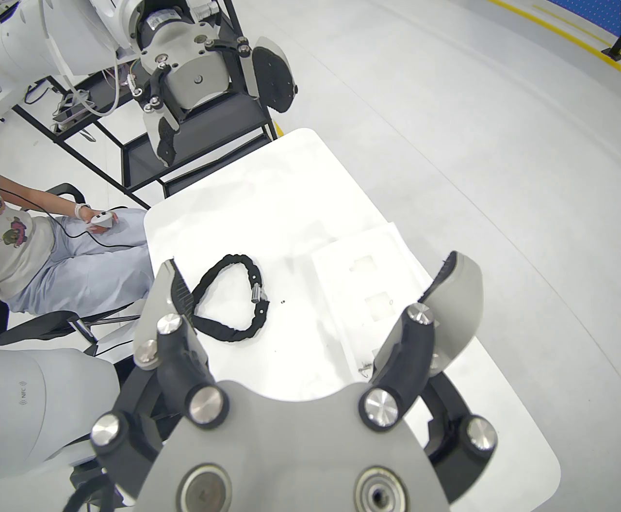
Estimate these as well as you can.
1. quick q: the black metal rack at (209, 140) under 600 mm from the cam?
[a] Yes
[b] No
[b]
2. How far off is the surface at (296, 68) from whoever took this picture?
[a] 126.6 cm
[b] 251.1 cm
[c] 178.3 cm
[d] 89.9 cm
[c]
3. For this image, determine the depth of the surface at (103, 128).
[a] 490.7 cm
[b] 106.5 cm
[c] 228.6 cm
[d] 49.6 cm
[b]
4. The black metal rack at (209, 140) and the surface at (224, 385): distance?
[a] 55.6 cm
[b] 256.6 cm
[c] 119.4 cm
[c]
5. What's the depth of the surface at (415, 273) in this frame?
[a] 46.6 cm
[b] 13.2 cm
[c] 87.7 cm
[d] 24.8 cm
[a]
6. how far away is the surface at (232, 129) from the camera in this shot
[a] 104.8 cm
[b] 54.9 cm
[a]
